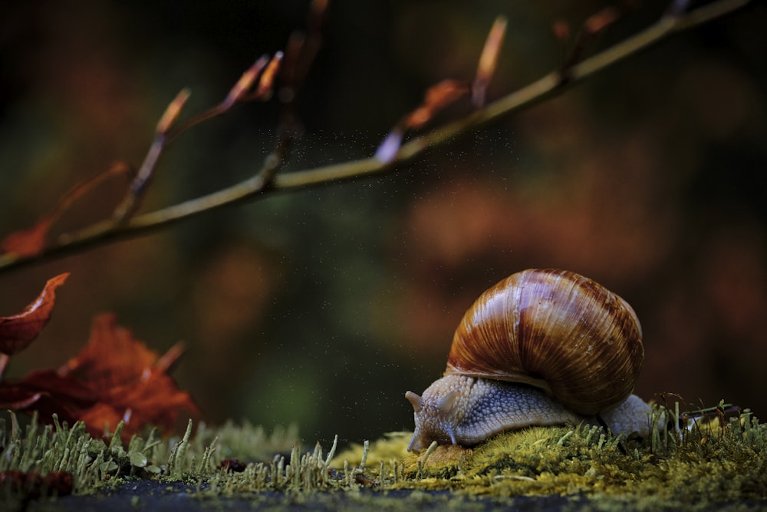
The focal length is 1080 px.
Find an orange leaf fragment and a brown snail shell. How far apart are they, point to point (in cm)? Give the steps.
Orange leaf fragment: at (126, 381), depth ≈ 24.6 cm
Brown snail shell: at (552, 339), depth ≈ 21.8 cm
Gap across the image ≈ 9.3 cm
Depth gap = 24.6 − 21.8 = 2.8 cm
Straight-line distance = √(gap across the image² + depth gap²) = √(9.3² + 2.8²) = 9.7 cm
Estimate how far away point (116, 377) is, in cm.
24.4
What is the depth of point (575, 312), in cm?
21.8
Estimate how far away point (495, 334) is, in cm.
22.4
